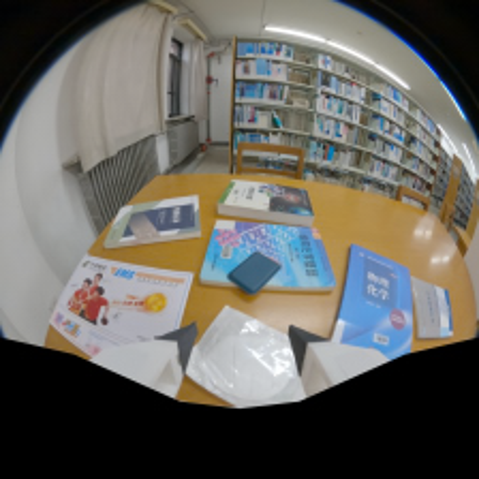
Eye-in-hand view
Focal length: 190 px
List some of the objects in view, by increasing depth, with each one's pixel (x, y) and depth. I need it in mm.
blue textbook: [377, 298]; 290 mm
blue textbook: [300, 253]; 384 mm
thick white book: [242, 197]; 524 mm
wooden chair: [240, 170]; 987 mm
radiator: [118, 178]; 1353 mm
radiator: [182, 135]; 2806 mm

